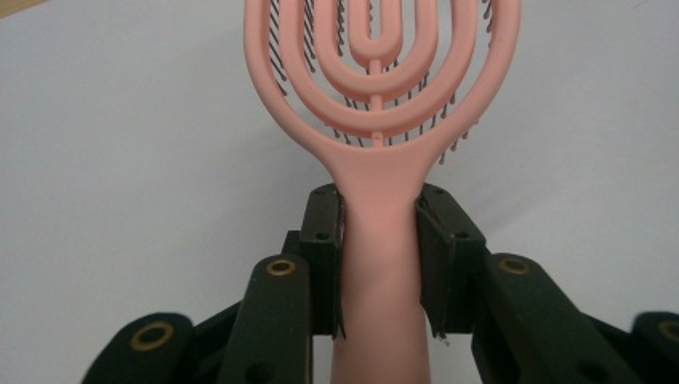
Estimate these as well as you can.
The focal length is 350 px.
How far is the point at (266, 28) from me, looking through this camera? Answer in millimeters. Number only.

84

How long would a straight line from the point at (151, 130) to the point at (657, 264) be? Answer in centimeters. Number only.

26.1

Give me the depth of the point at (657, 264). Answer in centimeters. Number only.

14.6

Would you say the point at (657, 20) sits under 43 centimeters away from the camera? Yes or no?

Yes.

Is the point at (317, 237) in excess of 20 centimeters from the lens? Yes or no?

No.

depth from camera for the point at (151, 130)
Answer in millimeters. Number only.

204

